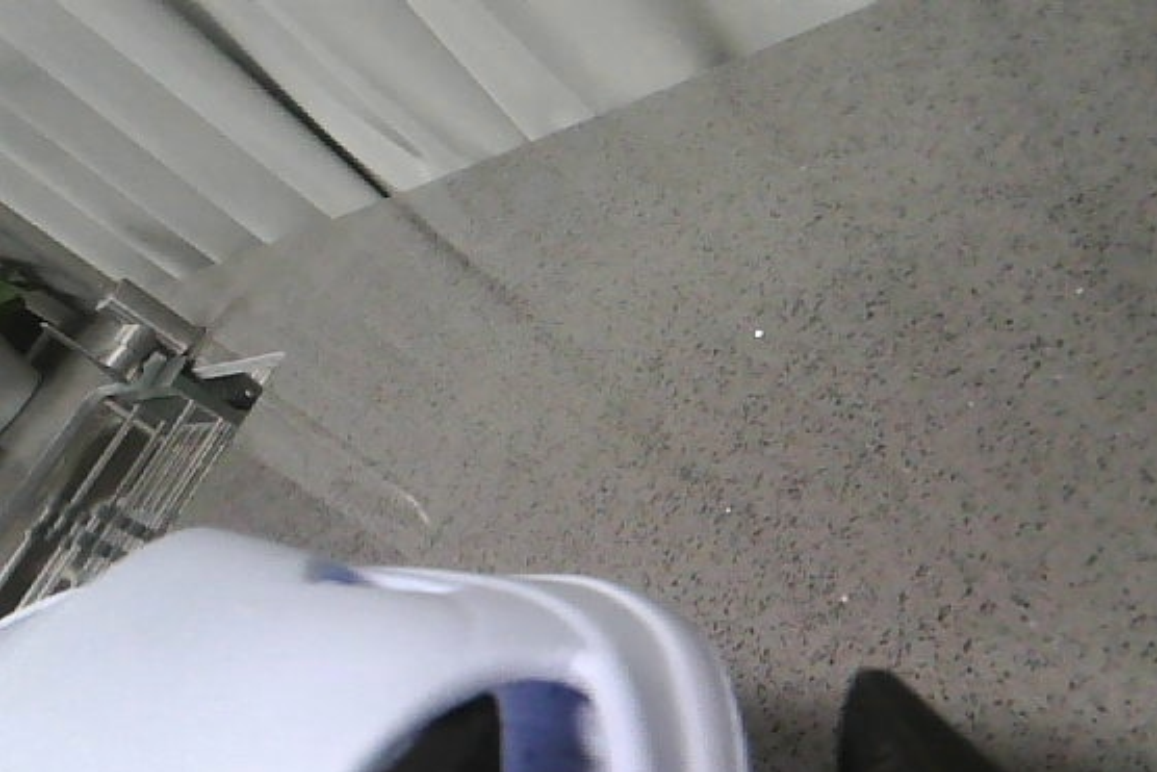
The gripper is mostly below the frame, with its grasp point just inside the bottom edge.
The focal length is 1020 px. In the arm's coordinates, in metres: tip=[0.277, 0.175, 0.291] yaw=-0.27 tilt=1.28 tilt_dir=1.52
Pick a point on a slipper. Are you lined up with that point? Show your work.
Slipper: pixel (269, 708)
Where the gripper would land, going straight down: (677, 754)
Gap right in the image ≈ -0.033 m
Gap up in the image ≈ 0.004 m
Image right, in the arm's axes = (cos(yaw), sin(yaw)) = (cos(-0.27), sin(-0.27)) = (0.964, -0.267)
Image up, in the arm's axes = (-sin(yaw), cos(yaw)) = (0.267, 0.964)
Move = gap right × image right + gap up × image up = -0.033 × (0.964, -0.267) + 0.004 × (0.267, 0.964) = (-0.031, 0.013) m
New position = tip + move = (0.277, 0.175) + (-0.031, 0.013) = (0.246, 0.188) m
Distance to move = √((-0.031)² + 0.013²) = 0.034 m
Lined up (within 0.02 m)? 0.034 ≥ 0.02, so no
